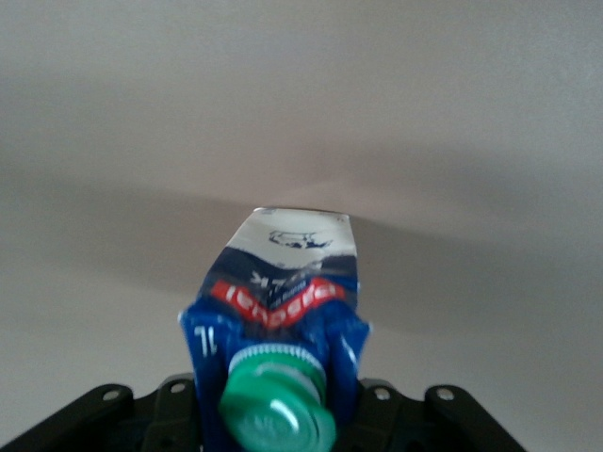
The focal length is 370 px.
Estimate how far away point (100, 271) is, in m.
0.316
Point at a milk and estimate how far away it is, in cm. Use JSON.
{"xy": [283, 291], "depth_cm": 17.0}
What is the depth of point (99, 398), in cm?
10.8
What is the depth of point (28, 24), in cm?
24.6
